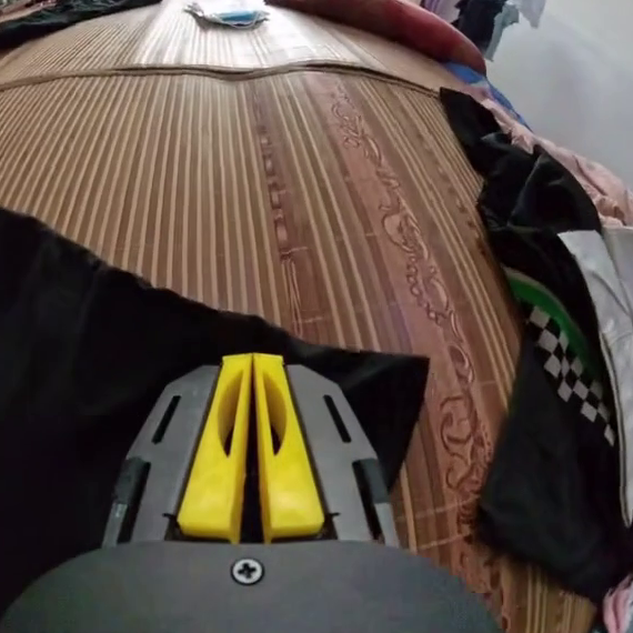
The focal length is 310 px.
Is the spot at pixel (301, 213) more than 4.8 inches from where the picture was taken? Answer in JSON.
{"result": true}

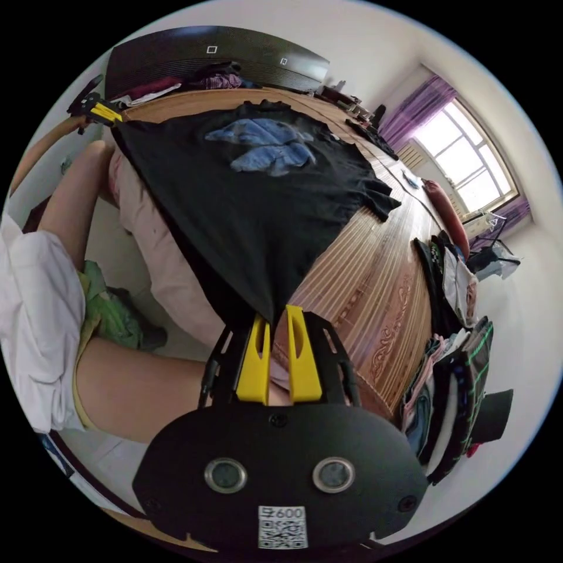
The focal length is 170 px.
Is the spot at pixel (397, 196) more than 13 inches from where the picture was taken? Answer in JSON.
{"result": true}

